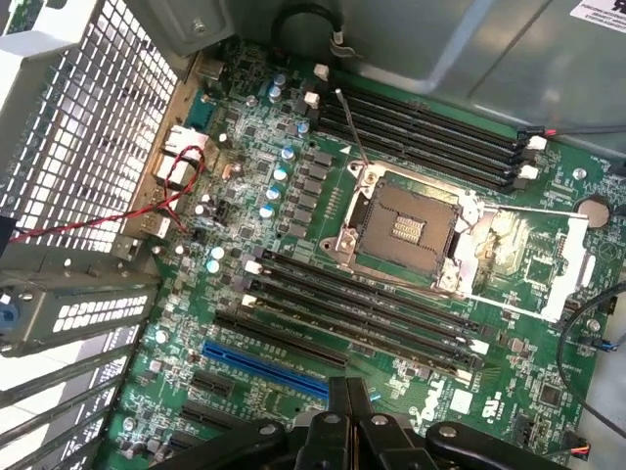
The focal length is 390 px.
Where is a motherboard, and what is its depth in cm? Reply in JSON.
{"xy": [548, 264], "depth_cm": 25.5}
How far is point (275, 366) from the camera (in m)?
0.244
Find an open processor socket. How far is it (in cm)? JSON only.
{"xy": [406, 225], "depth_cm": 25.7}
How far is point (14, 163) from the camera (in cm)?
13.8
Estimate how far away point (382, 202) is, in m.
0.258
